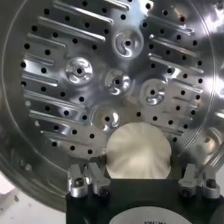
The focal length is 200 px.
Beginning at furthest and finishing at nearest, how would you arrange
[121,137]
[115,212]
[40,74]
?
[40,74], [121,137], [115,212]

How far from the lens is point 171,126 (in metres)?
0.288

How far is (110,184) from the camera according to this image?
152 millimetres

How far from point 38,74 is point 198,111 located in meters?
0.225

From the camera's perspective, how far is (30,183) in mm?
211

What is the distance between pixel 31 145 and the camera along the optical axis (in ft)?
0.907

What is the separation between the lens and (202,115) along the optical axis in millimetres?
283

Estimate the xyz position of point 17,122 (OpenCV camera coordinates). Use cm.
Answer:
(-12.1, 1.4, 27.0)

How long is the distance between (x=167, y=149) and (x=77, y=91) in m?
0.138

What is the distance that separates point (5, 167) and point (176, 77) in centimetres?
23.1

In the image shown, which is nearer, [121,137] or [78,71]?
[121,137]

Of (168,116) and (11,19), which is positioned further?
(168,116)

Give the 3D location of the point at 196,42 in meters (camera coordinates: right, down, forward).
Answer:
(0.116, -0.095, 0.267)

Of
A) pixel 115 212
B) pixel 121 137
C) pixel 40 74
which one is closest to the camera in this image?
pixel 115 212

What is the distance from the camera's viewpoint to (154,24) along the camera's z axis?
10.27 inches

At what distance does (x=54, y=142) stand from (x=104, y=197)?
0.524 ft

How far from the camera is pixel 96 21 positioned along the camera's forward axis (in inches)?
10.05

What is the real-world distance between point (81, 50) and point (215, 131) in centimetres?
20.1

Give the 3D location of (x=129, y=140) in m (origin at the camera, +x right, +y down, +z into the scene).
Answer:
(0.020, 0.033, 0.233)

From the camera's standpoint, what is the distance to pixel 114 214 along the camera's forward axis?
0.416 feet

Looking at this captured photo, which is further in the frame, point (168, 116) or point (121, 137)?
point (168, 116)

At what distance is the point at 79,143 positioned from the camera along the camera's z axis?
0.936 ft

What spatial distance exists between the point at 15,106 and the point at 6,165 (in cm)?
8.6
